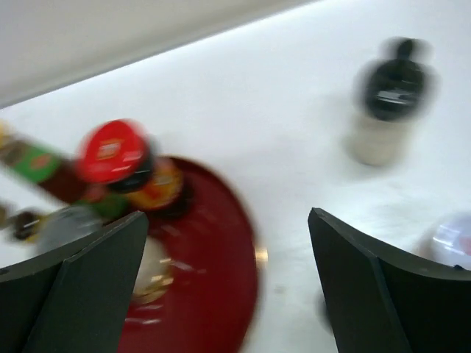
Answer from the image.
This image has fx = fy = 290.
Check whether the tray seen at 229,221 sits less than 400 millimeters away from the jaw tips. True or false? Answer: True.
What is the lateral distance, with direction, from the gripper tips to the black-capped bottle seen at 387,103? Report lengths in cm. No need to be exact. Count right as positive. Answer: +14
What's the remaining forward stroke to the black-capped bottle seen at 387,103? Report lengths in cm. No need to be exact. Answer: 13
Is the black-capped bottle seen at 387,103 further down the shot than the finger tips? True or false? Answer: False.
